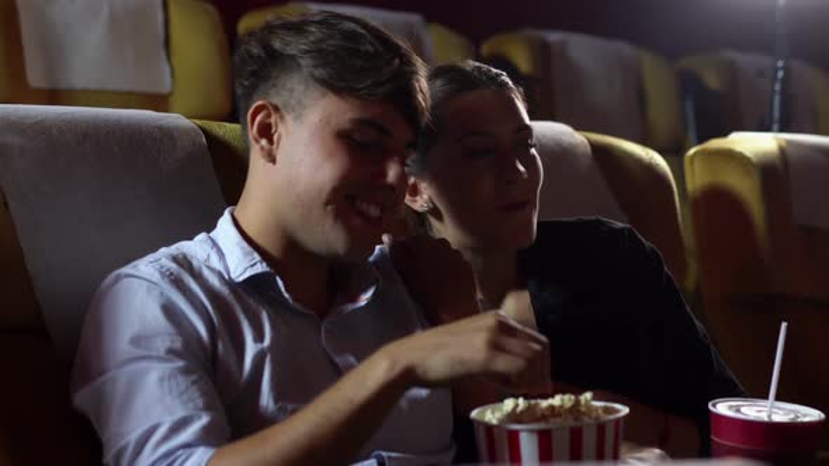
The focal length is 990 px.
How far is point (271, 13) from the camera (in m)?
2.48
